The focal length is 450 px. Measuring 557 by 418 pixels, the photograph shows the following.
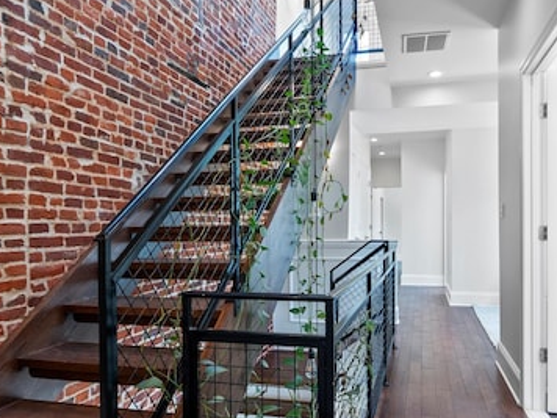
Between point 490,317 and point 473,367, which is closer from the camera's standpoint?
point 473,367

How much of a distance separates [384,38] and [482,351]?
310 cm

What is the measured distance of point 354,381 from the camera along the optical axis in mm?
2338

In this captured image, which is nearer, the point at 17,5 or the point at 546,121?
the point at 17,5

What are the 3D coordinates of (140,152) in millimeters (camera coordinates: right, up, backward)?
(-866, 354, -3023)

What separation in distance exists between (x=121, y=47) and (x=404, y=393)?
292cm

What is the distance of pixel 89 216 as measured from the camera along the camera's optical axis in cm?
260

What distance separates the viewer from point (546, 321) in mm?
2619

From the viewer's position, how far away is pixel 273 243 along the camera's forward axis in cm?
258

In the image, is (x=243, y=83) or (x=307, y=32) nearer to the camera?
(x=243, y=83)

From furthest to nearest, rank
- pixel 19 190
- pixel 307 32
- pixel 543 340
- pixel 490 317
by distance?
pixel 490 317 → pixel 307 32 → pixel 543 340 → pixel 19 190

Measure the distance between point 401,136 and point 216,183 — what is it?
485 cm

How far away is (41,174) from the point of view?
2.32m

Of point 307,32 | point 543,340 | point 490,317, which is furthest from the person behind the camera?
point 490,317

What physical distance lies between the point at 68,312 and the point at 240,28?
310cm

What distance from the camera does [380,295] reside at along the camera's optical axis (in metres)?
3.35

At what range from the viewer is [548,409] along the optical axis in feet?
8.56

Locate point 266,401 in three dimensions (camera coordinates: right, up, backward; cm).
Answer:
(-4, -89, -206)

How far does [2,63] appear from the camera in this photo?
214 centimetres

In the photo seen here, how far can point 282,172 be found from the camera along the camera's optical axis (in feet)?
8.90

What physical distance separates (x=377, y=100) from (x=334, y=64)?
2440 mm

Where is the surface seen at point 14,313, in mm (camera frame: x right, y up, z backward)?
(-1174, -480, -2159)

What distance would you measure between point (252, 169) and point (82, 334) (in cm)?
126
